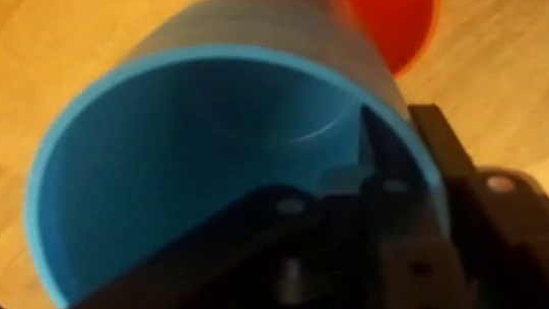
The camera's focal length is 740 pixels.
Input: How far from the camera would you say the spot at 0,158 is in mm? Just the number.
Output: 475
Input: depth from camera for the spot at 375,290
Report lengths in mm. Just the number.
Output: 96
Input: How far away from the viewer does the spot at 416,69 sit in mm? Just the number.
Output: 337
Input: farther from camera: the spot at 72,78 or the spot at 93,259?
Output: spot at 72,78
Input: Work out which of the spot at 525,105 and the spot at 366,251 is closer to the camera.
Output: spot at 366,251
Input: Distance from the spot at 0,158 to the spot at 366,251 in mm? Just the number.
Output: 411
Input: Based on this photo, what's the distance between the spot at 72,78 and the spot at 416,69 in mm? Just the number.
Output: 191
